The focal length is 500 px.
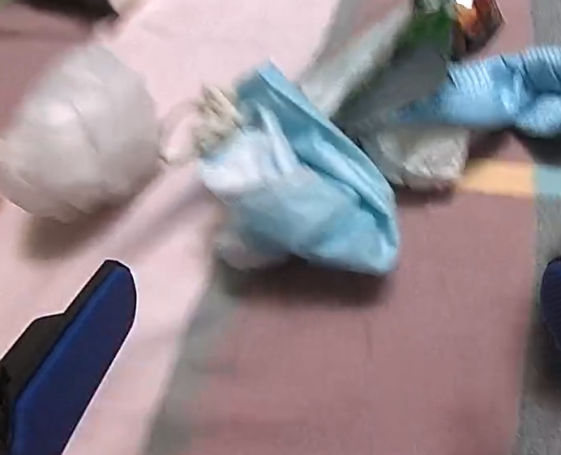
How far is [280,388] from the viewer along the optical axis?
16.8 centimetres

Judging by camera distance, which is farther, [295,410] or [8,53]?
[8,53]

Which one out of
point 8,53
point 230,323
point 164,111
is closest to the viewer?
point 230,323

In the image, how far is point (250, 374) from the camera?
173 mm

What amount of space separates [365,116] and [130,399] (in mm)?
140

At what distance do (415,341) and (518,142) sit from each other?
0.324 ft

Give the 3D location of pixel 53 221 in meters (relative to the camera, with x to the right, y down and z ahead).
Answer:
(-0.111, 0.002, 0.225)

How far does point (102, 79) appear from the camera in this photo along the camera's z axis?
18.5 cm

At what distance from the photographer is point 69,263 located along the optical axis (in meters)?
0.211

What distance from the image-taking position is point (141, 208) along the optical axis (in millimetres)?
214

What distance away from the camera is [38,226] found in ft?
0.741

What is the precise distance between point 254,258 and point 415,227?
0.207 ft

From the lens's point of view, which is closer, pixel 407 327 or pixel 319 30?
pixel 407 327

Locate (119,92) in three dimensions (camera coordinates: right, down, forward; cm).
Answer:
(-6.6, -5.1, 18.8)

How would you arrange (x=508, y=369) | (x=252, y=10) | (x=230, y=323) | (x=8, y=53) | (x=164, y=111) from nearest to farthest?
(x=508, y=369)
(x=230, y=323)
(x=164, y=111)
(x=252, y=10)
(x=8, y=53)

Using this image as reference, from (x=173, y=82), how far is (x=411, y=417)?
202mm

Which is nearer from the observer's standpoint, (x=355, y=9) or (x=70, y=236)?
(x=70, y=236)

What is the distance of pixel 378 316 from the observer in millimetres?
174

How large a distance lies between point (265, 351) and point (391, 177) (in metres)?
0.081

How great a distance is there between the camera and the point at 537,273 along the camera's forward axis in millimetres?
167

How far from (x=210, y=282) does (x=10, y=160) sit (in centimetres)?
9.4

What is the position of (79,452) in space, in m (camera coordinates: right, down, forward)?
(-0.078, 0.090, 0.167)

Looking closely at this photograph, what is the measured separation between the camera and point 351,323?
6.88 inches
